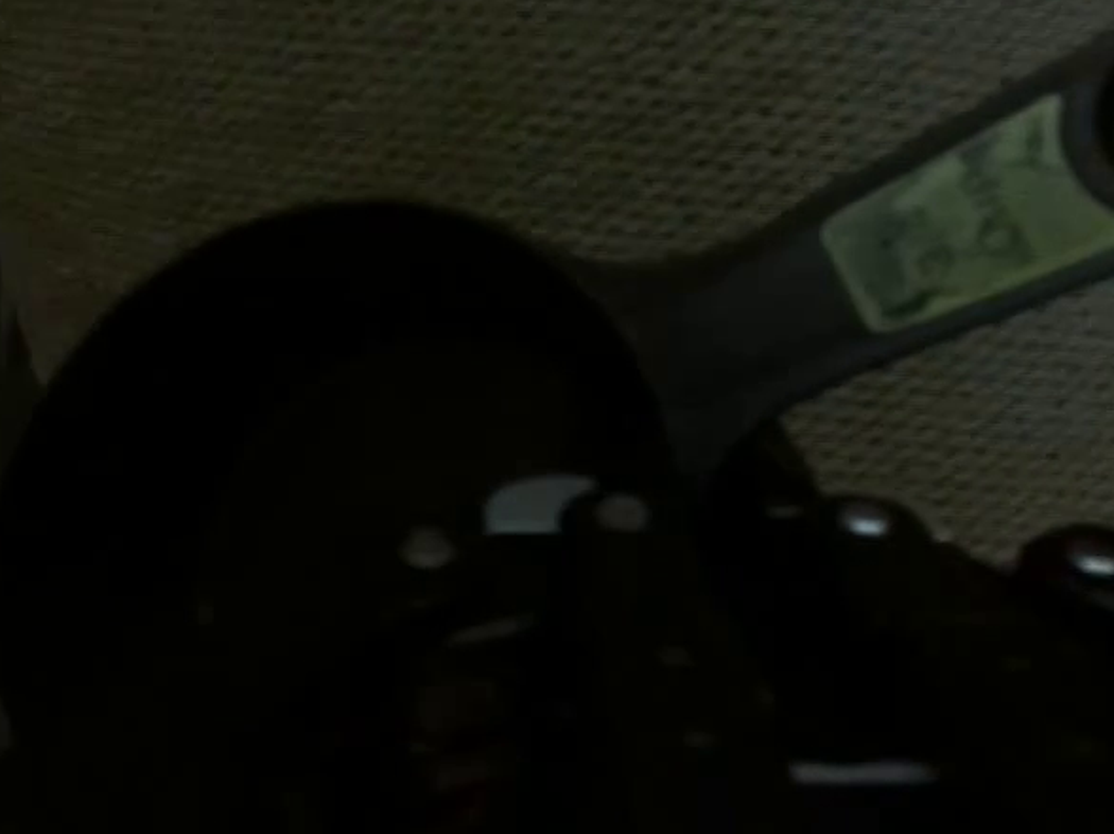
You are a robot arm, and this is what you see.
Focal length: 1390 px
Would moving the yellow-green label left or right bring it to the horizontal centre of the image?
left

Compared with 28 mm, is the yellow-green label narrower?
Yes.

